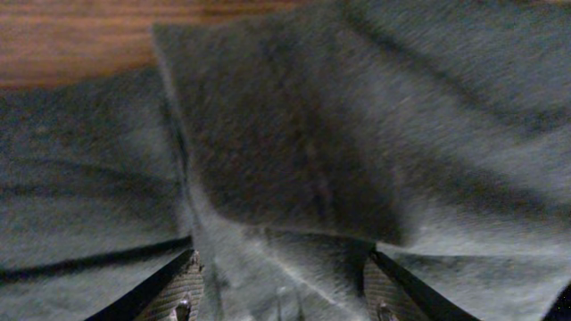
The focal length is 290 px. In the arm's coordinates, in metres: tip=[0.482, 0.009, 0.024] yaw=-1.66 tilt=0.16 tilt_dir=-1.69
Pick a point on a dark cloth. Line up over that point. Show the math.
Dark cloth: at (351, 125)
Where the gripper would land: (279, 250)
Gap right in the picture ≈ 0.025 m
Gap up in the picture ≈ 0.042 m
Picture right, in the arm's axes = (cos(yaw), sin(yaw)) = (cos(-1.66), sin(-1.66)) = (-0.089, -0.996)
Picture up, in the arm's axes = (-sin(yaw), cos(yaw)) = (0.996, -0.089)
Move = gap right × picture right + gap up × picture up = 0.025 × (-0.089, -0.996) + 0.042 × (0.996, -0.089) = (0.040, -0.029) m
Target = tip + move = (0.482, 0.009) + (0.040, -0.029) = (0.522, -0.020) m
Distance to move = √(0.040² + (-0.029)²) = 0.049 m
Lined up already (within 0.02 m)? 0.049 ≥ 0.02, so no
